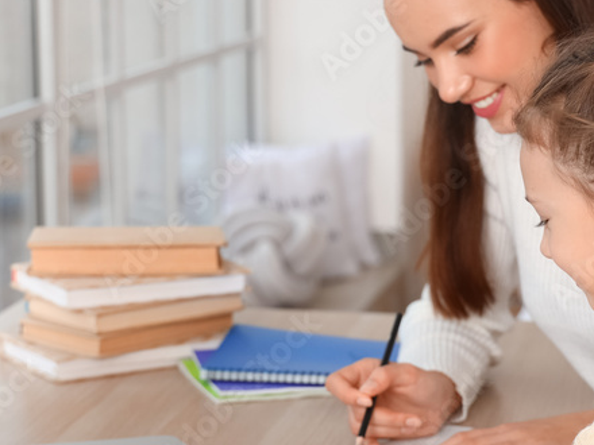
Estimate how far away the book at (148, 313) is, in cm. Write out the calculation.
Opposite edges: (28, 309), (242, 307)
Physical size ≈ 27.1 cm
Apparent size = √((242 − 28)² + (309 − 307)²) = 214 px
Focal length ≈ 1210 px
Depth = focal length × physical size ÷ apparent size = 1210 × 27.1 ÷ 214 = 153.2 cm
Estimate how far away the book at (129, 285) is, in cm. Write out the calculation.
Opposite edges: (12, 285), (245, 285)
Physical size ≈ 29.4 cm
Apparent size = 245 − 12 = 233 px
Depth = focal length × physical size ÷ apparent size = 1210 × 29.4 ÷ 233 = 152.7 cm
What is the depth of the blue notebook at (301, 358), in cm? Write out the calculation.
Opposite edges: (199, 351), (363, 358)
Physical size ≈ 20.9 cm
Apparent size = √((363 − 199)² + (358 − 351)²) = 164 px
Depth = focal length × physical size ÷ apparent size = 1210 × 20.9 ÷ 164 = 154.2 cm
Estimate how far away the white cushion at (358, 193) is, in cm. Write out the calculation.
Opposite edges: (350, 136), (370, 266)
Physical size ≈ 38.2 cm
Apparent size = √((370 − 350)² + (266 − 136)²) = 132 px
Depth = focal length × physical size ÷ apparent size = 1210 × 38.2 ÷ 132 = 350.2 cm
